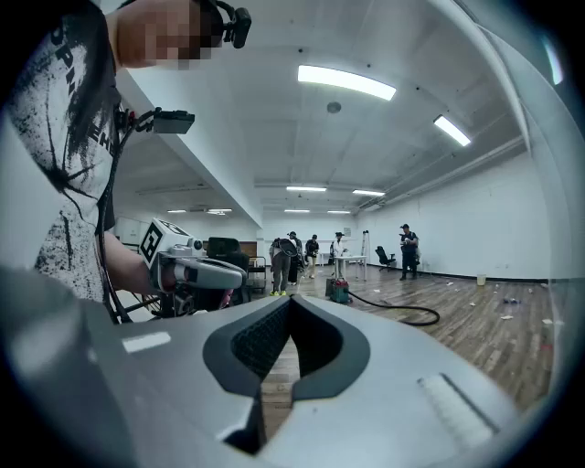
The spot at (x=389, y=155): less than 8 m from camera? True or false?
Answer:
True
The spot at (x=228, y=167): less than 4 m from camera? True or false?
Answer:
True
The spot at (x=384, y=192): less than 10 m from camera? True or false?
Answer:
True
